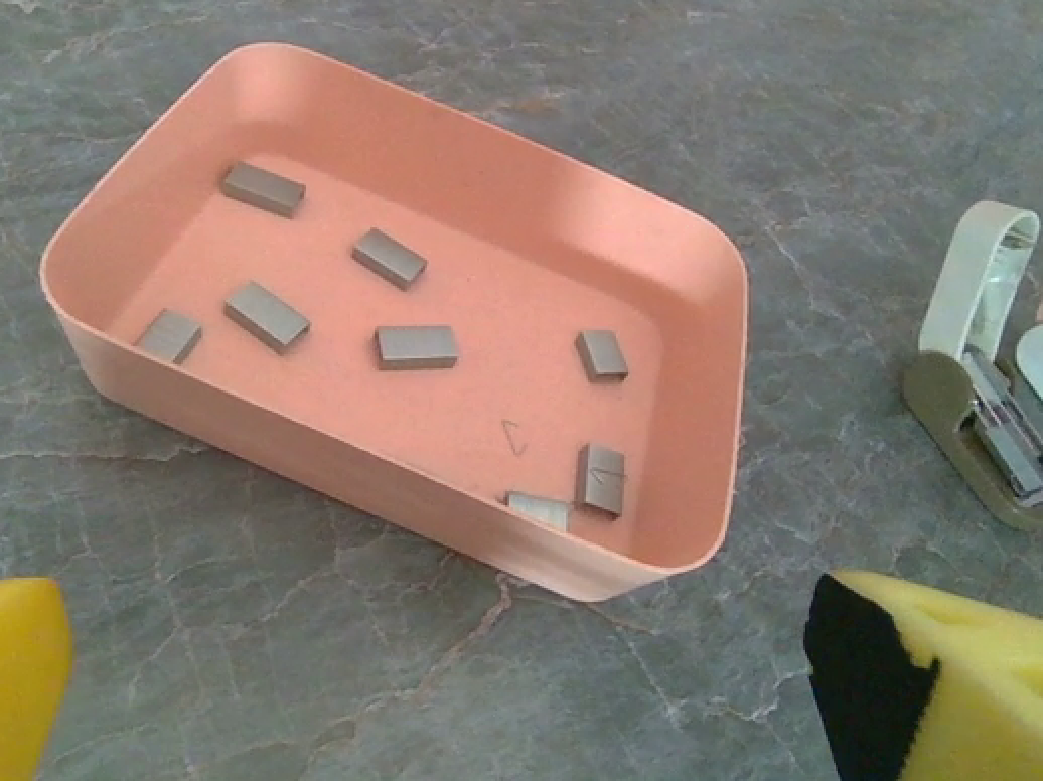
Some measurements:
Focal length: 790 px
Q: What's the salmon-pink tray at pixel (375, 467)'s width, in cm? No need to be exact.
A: roughly 18 cm
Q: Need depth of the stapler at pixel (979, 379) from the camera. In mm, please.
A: 278 mm.
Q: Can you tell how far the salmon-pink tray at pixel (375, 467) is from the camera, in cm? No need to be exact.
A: It's about 19 cm away.
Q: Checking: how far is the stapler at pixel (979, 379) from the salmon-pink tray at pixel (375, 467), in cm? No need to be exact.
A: Roughly 23 cm in a straight line.
